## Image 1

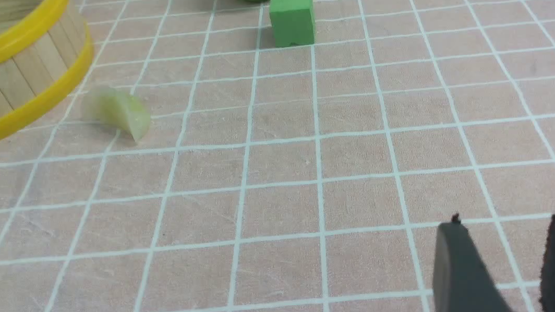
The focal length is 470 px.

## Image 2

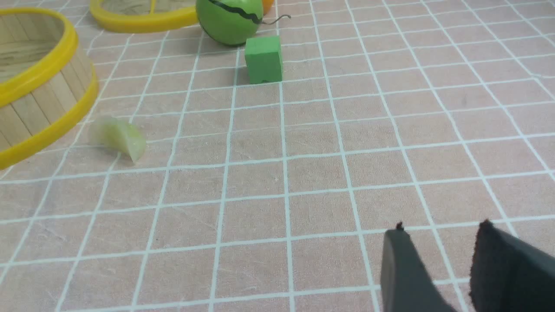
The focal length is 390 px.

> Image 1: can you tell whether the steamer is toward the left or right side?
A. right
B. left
B. left
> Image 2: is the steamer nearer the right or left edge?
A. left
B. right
A. left
